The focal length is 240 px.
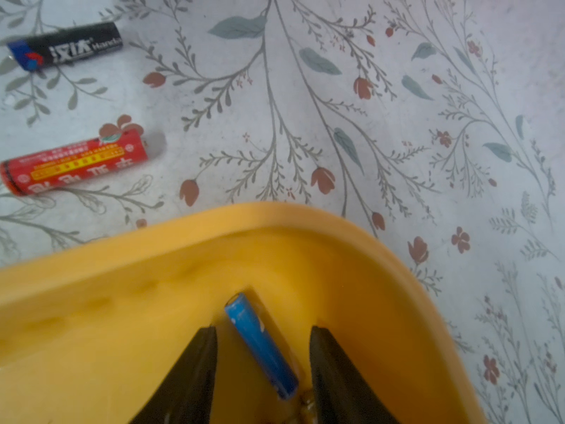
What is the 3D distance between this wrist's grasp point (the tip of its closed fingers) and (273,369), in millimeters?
16

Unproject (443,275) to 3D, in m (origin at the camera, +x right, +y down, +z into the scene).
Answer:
(0.103, 0.038, 0.164)

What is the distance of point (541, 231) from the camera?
0.704 feet

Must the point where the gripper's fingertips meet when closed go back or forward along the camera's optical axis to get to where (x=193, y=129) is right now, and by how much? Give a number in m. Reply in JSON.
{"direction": "forward", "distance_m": 0.024}

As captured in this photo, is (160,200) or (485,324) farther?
(485,324)

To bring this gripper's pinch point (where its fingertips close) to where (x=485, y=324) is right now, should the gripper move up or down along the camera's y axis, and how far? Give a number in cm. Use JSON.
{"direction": "down", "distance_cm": 2.0}

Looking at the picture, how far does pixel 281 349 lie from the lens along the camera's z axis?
112mm

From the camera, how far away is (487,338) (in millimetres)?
167

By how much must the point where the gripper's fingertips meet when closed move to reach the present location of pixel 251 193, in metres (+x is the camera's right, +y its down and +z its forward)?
(-0.009, -0.058, 0.031)

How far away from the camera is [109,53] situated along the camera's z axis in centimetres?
11.0

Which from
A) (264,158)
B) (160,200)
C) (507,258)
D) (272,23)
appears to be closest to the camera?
(160,200)

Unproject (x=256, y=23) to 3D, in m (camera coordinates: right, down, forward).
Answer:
(-0.017, -0.113, 0.149)

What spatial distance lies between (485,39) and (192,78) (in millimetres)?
288

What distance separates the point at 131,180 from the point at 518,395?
25.9 cm

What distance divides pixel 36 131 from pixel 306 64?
150mm

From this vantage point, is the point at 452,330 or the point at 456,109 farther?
the point at 456,109

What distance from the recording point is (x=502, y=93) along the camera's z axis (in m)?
0.237

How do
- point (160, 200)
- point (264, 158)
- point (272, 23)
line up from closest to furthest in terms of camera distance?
point (160, 200)
point (264, 158)
point (272, 23)

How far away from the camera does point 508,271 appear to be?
0.619ft

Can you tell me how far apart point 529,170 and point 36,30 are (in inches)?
14.04

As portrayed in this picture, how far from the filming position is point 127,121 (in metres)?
0.108

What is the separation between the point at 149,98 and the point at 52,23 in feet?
0.178

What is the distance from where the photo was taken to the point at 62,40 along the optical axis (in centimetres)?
9.4

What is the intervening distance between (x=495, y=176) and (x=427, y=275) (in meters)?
0.113

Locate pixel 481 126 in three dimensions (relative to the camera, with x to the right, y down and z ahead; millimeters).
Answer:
(166, -67, 214)

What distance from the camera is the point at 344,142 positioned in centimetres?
15.6

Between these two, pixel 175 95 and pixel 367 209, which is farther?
pixel 367 209
